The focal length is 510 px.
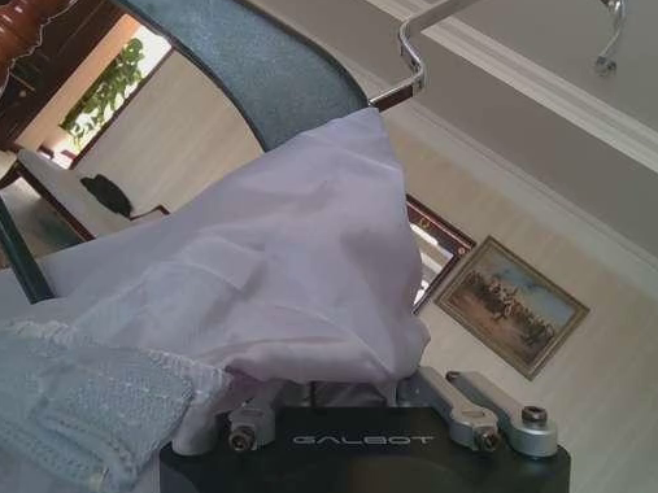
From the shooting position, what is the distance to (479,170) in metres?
3.731

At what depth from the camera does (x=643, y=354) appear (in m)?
3.263

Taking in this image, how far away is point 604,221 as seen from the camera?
3.398 metres

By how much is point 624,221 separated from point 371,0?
2084 mm

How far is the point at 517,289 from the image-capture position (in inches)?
137.32

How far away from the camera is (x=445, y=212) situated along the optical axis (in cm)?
371.7

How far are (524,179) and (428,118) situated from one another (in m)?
0.840

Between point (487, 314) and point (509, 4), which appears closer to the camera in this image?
point (509, 4)

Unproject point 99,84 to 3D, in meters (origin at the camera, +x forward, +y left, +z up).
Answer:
(5.564, 2.547, 1.795)

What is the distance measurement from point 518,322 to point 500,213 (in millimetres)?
776

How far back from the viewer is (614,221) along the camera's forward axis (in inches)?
129.90

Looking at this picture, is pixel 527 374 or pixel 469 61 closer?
pixel 469 61

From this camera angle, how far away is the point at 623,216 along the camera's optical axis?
315.3 cm

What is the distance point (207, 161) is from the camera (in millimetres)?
4202

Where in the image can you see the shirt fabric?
(301, 267)

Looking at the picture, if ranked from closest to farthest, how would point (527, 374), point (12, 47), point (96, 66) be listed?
1. point (12, 47)
2. point (527, 374)
3. point (96, 66)

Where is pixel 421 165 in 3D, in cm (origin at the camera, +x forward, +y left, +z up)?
(383.0, -69.2, 60.9)

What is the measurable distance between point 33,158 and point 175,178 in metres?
1.053
